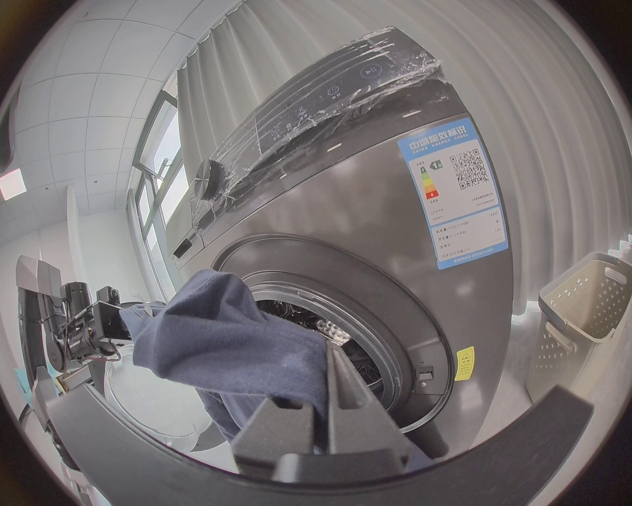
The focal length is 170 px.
- Report the depth difference of pixel x=224, y=239 with respect to pixel x=258, y=169. In millimetres, please. Leave out the unit.
= 65
- Depth ordering question: pixel x=313, y=254 in front of pixel x=331, y=168 relative to the camera? Answer yes or no.
= no
- How far does pixel x=468, y=245 lie from the point of view of this shot, in millimetres? Leave out the unit.
= 109
- Determine the distance from pixel x=224, y=239 to pixel x=258, y=169. In millimetres, please. Leave out the unit.
= 119
- What depth does the camera see pixel x=394, y=106 at, in millimetres? Leave out the unit.
= 103
- i need the depth for pixel x=435, y=148
In millimetres, please. Leave out the unit.
= 101
